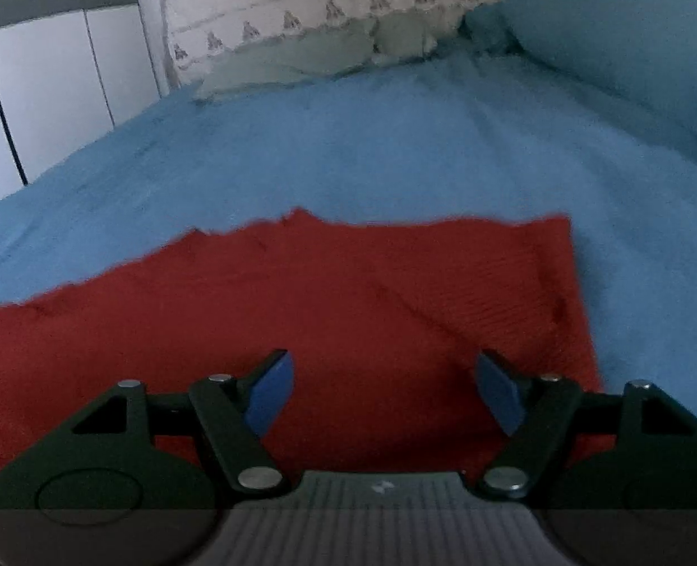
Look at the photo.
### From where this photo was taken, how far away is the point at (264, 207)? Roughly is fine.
I'd say 32 cm.

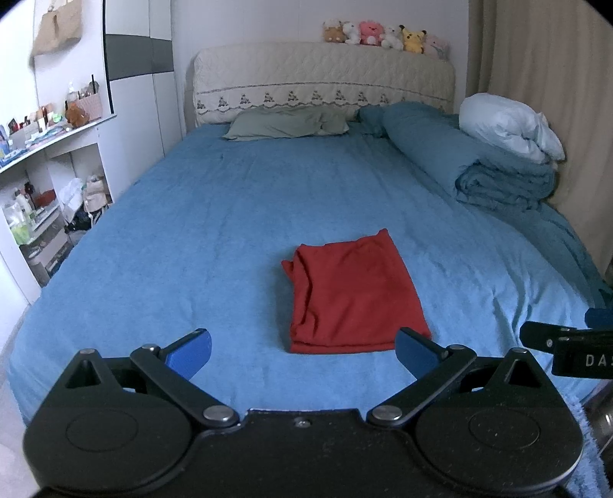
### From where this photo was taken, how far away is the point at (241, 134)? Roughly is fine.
I'd say 142 cm.

